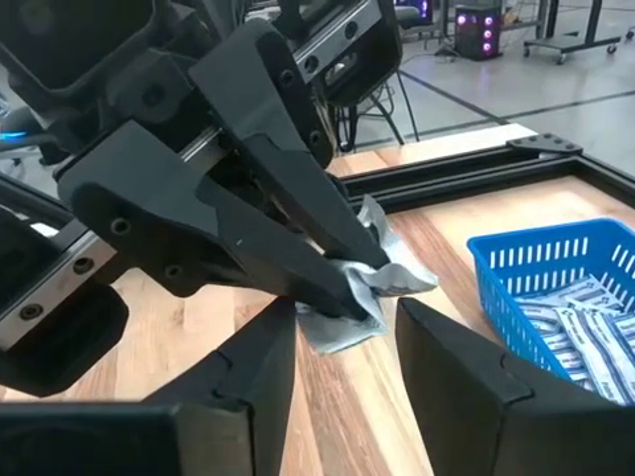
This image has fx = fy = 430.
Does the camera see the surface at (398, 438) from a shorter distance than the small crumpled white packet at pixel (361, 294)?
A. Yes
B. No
B
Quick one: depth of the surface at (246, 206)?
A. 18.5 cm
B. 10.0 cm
B
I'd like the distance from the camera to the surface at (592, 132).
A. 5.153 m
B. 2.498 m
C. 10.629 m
B
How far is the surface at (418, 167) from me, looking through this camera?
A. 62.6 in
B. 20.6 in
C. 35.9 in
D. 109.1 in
B
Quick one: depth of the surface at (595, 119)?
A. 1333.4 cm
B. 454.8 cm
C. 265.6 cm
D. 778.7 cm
C
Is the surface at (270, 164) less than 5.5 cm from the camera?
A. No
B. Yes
A
